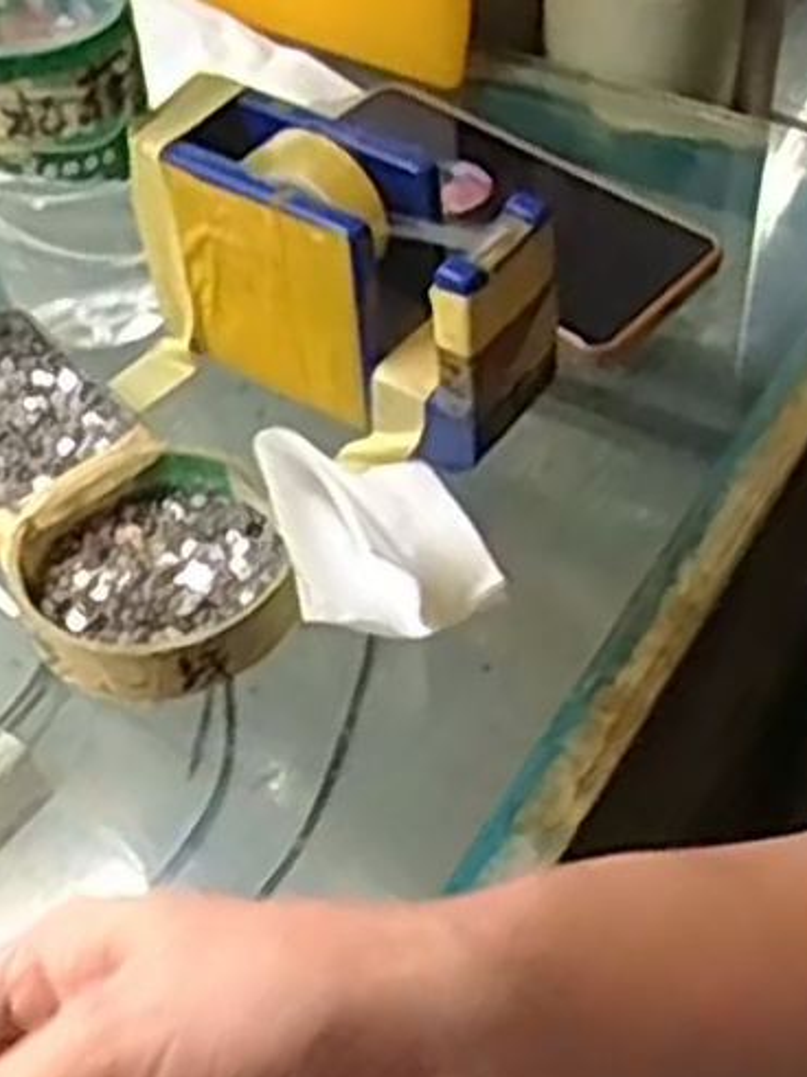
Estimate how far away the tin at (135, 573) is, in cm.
44.4
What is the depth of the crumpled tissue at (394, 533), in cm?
44.8
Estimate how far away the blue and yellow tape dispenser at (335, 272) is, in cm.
47.9
